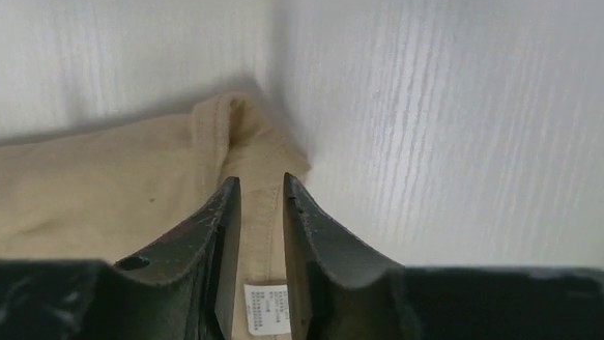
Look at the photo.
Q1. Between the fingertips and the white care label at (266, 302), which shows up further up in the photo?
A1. the fingertips

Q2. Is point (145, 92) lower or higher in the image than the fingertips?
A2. higher

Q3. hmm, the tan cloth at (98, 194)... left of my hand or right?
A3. left

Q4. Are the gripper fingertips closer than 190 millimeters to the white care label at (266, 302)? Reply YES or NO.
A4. YES

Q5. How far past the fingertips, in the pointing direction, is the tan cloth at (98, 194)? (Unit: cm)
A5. 2.3 centimeters

